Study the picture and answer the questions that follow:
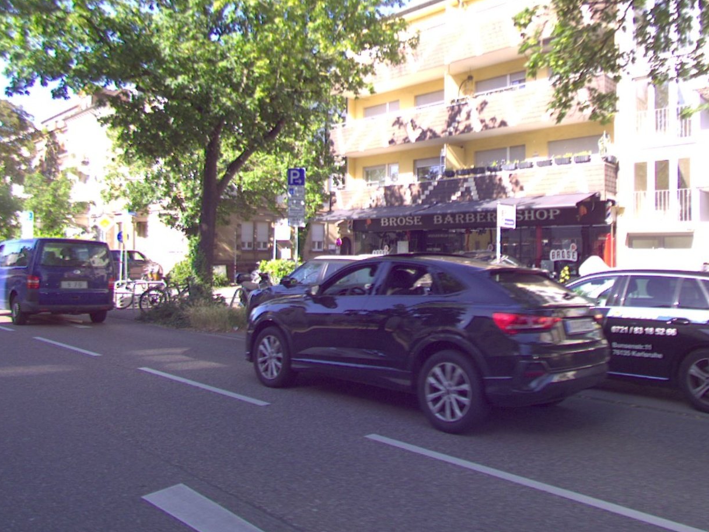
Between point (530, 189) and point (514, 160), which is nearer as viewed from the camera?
point (530, 189)

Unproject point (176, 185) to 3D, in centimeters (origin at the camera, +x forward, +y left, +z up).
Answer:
(3195, 926, 413)

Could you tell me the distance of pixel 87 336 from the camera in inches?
457

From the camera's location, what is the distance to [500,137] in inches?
852

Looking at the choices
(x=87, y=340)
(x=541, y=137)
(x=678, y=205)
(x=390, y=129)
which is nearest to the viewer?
(x=87, y=340)

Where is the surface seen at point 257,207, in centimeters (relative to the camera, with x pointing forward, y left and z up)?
(3794, 605, 370)

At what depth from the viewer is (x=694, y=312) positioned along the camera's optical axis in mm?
5796

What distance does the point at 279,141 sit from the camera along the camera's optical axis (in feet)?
54.5

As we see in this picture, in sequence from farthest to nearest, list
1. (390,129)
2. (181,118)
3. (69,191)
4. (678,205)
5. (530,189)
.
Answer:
(69,191) → (390,129) → (530,189) → (678,205) → (181,118)

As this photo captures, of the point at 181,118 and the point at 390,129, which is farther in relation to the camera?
the point at 390,129

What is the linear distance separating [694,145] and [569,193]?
3953 millimetres

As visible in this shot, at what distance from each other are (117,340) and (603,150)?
15.6m

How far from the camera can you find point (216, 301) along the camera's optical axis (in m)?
14.4

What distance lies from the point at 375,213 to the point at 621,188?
9.22 m

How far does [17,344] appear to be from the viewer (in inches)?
405

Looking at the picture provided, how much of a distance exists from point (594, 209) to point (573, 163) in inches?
68.2

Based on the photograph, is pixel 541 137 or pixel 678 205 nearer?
pixel 678 205

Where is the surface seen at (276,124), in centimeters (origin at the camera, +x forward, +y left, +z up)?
(1552, 201, 364)

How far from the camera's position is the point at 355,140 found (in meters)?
25.6

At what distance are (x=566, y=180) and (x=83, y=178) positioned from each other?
1726 inches

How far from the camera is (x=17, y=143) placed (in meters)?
59.6

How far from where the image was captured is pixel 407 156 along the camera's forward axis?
82.8 ft

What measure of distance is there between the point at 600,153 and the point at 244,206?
2104 cm
